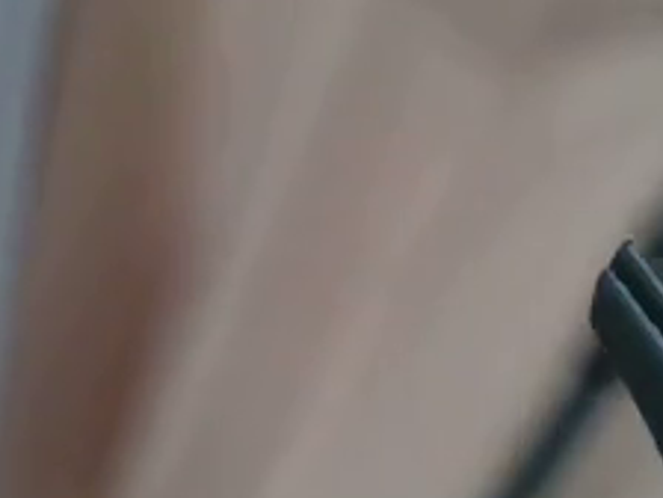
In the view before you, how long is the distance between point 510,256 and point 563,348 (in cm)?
7.7

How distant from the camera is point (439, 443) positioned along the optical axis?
0.705 m

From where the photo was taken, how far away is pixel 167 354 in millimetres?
704

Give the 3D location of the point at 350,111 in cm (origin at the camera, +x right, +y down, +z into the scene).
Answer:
(1.0, -8.4, 60.6)

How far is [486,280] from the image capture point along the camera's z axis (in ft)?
2.115

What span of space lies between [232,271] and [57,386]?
0.191m

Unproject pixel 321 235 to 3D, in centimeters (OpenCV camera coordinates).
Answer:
(-0.9, -0.8, 64.6)

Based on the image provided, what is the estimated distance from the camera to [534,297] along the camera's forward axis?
0.646 metres

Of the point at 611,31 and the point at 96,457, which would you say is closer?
the point at 611,31

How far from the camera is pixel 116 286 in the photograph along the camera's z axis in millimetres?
690

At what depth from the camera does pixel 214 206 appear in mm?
647

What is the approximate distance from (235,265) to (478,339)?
17.1 centimetres

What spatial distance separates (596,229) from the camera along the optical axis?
62.2 centimetres

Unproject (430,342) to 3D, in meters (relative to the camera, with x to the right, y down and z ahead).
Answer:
(0.065, 0.064, 0.669)

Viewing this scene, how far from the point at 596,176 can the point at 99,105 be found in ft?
1.030

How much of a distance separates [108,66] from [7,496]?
0.412 meters

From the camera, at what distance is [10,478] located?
2.618 feet

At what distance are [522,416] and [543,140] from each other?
0.656 feet

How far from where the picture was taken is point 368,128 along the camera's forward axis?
61.0 centimetres
